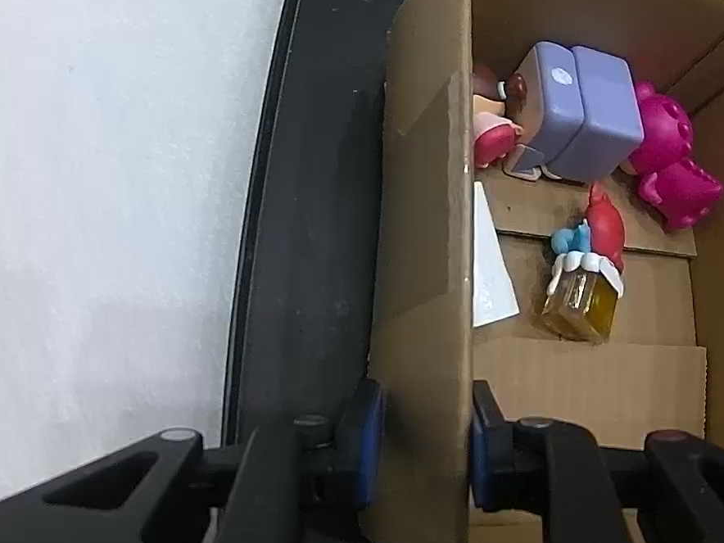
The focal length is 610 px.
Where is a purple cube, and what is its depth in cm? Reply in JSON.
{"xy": [574, 119], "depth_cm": 23.1}
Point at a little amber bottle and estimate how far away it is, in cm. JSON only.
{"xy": [582, 305], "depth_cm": 23.0}
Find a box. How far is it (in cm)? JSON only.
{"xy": [595, 194], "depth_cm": 24.7}
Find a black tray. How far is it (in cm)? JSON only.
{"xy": [299, 160], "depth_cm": 24.7}
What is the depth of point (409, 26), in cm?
20.1
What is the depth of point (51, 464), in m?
0.183
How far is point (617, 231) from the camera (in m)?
0.246
